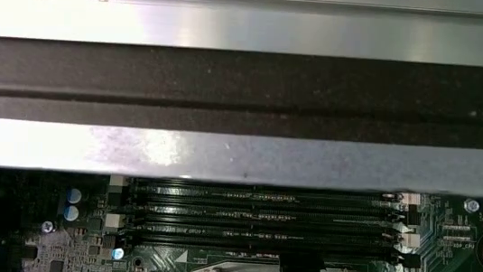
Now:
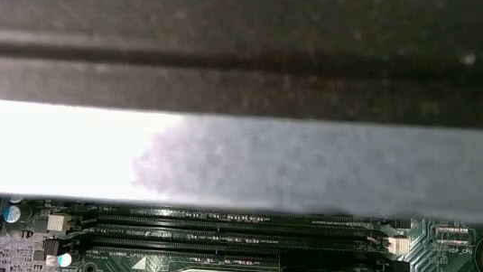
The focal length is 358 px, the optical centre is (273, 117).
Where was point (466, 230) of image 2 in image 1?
[468, 228]
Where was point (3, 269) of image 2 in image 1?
[61, 262]
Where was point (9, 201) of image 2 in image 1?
[68, 201]
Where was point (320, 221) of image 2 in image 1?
[340, 220]
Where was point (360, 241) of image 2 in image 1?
[376, 237]
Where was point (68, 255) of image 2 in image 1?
[120, 249]
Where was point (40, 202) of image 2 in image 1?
[93, 203]
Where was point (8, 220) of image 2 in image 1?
[68, 218]
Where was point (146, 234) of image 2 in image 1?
[187, 231]
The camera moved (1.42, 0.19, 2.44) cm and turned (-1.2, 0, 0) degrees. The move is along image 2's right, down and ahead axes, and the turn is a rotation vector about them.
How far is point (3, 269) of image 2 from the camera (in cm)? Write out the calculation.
Match in image 1: (61, 262)
Lens distortion: small
Corrected for the turn = (61, 262) rotated by (1.2, 0, 0) degrees = (63, 253)
Shift in x = 63 − 3 = 60 px
Pixels from centre = 63 − 273 = -210 px
Depth = (focal length × move right − pixels from centre × move ahead) / shift = (358 × 1.42 − (-210) × 2.44) / 60 = (508.36 − (-512.4)) / 60 = 1020.76 / 60 = 17.0 cm
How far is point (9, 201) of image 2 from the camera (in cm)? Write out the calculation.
Match in image 1: (68, 201)
Lens distortion: small
Corrected for the turn = (68, 201) rotated by (1.2, 0, 0) degrees = (69, 193)
Shift in x = 69 − 9 = 60 px
Pixels from centre = 69 − 273 = -204 px
Depth = (focal length × move right − pixels from centre × move ahead) / shift = (358 × 1.42 − (-204) × 2.44) / 60 = (508.36 − (-497.76)) / 60 = 1006.12 / 60 = 16.8 cm
